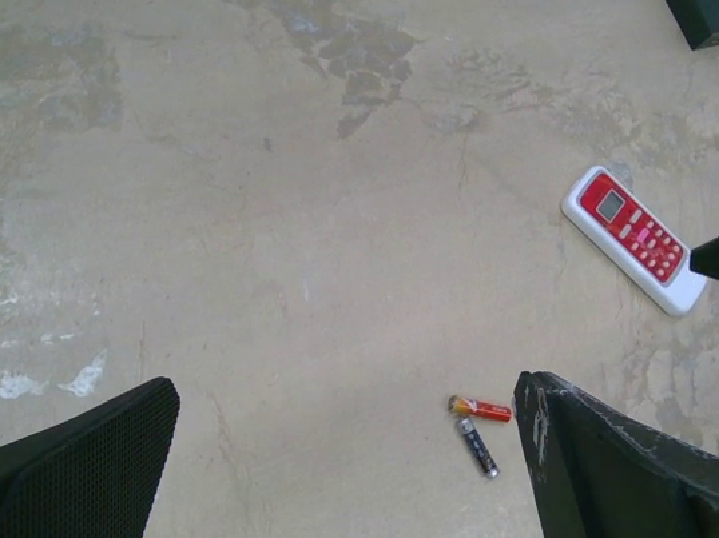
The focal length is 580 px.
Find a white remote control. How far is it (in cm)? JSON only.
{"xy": [614, 219], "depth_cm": 45.1}
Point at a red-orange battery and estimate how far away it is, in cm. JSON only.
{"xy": [464, 406], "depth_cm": 38.2}
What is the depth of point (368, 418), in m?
0.370
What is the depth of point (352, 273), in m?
0.394
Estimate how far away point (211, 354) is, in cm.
35.3
